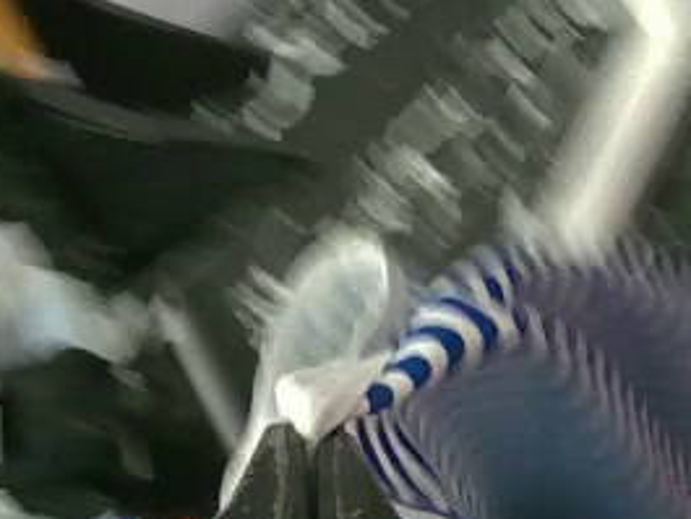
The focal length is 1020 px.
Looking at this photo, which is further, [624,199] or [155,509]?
[155,509]

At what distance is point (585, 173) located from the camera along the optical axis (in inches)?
20.51

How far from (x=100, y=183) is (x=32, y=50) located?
4.11 inches

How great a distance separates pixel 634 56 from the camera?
552mm

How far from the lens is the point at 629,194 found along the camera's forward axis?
0.508 metres

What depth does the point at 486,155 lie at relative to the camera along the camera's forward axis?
59.0cm

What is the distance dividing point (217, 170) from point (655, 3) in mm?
291

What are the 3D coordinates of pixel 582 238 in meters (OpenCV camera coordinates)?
(0.118, -0.010, 0.511)

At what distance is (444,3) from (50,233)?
1.312ft

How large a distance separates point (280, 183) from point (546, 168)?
0.261m

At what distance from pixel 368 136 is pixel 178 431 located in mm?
217

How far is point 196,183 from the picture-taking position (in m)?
0.325

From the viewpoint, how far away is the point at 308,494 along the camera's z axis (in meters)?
0.114

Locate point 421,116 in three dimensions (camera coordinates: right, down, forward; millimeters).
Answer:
(46, -87, 628)

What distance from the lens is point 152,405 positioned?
0.663 meters

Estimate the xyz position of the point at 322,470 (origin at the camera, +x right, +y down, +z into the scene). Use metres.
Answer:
(-0.003, 0.026, 0.122)

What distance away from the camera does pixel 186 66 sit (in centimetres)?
40.8

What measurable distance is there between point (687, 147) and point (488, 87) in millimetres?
131

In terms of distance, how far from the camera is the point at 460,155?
0.602 meters
